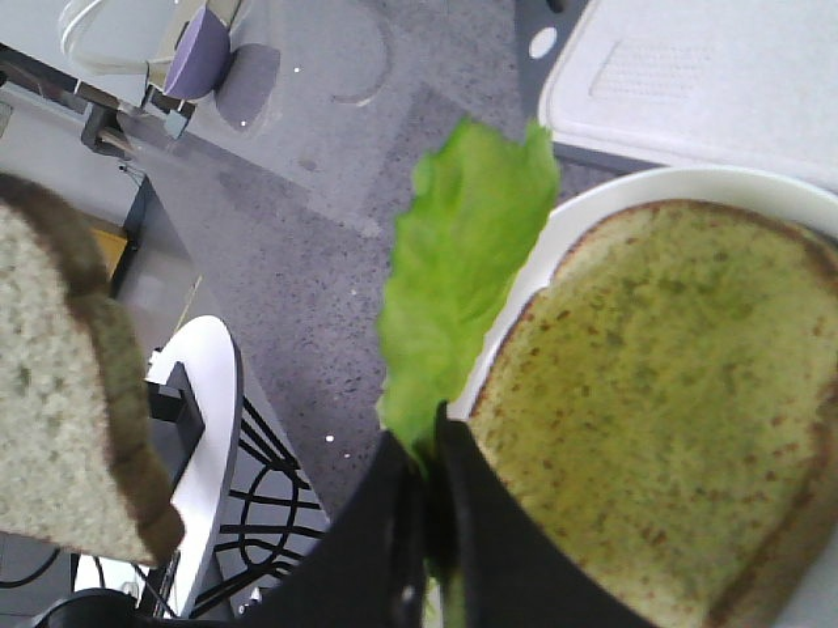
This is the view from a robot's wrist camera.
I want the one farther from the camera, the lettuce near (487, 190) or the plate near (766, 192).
the plate
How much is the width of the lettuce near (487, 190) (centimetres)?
Looks like 2.3 centimetres.
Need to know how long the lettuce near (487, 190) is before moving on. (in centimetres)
5.4 centimetres, roughly.
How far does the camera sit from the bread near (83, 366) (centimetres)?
Somewhere near 19.1 centimetres.
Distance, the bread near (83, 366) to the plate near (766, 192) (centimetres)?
Around 19.6 centimetres, point to point.
